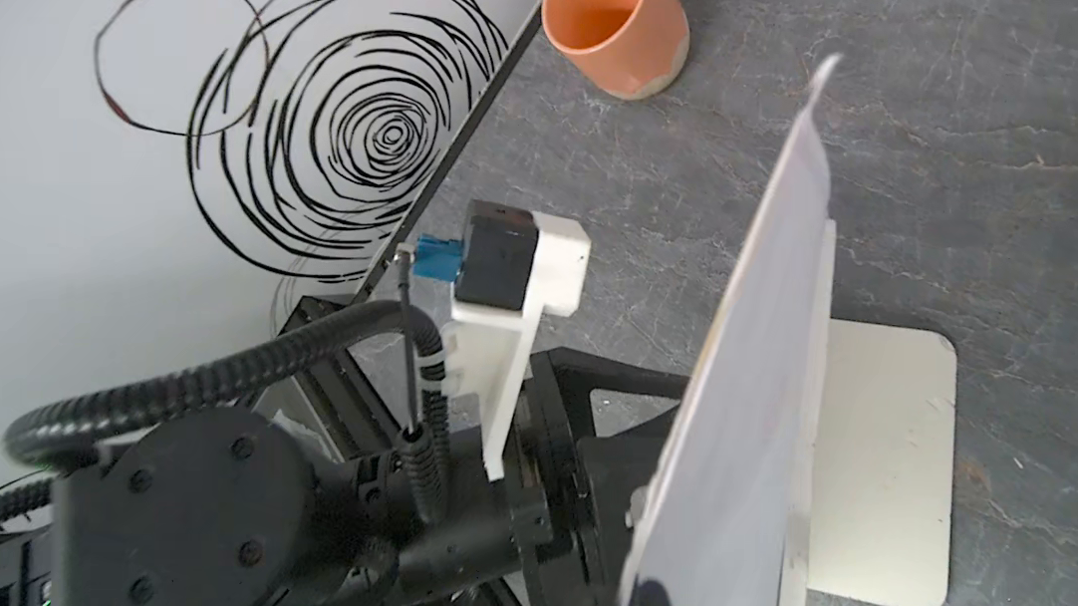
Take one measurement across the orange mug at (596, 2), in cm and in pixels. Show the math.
Actual span: about 10.2 cm
Edges: (543, 1), (681, 4)
Span in the image = sqrt((681 - 543)^2 + (4 - 1)^2) = 138 px
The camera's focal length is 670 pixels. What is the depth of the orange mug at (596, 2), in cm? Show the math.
Distance from the camera = focal length * actual span / span in the image = 670 * 10.2 / 138 = 49.5 cm
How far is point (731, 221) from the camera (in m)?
0.49
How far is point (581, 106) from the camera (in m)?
0.58
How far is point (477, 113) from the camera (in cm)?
68.9
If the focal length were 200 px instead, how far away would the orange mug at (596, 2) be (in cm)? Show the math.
Distance from the camera = focal length * actual span / span in the image = 200 * 10.2 / 138 = 14.8 cm
